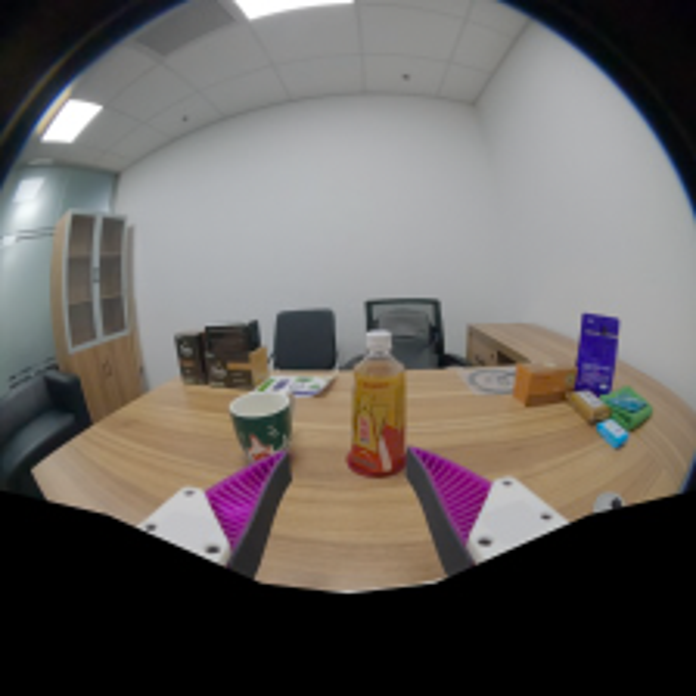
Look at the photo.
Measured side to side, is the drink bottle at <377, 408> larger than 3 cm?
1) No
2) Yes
2

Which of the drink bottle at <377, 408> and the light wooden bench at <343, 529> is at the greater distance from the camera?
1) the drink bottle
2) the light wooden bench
1

